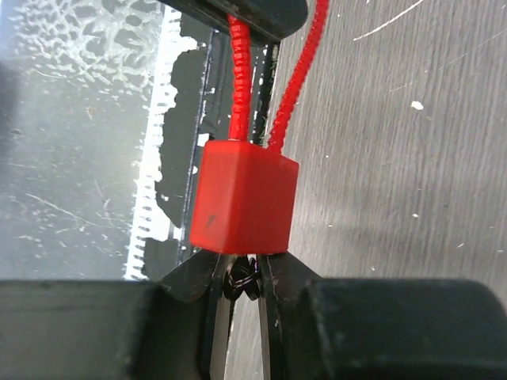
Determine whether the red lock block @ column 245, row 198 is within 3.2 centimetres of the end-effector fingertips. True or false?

False.

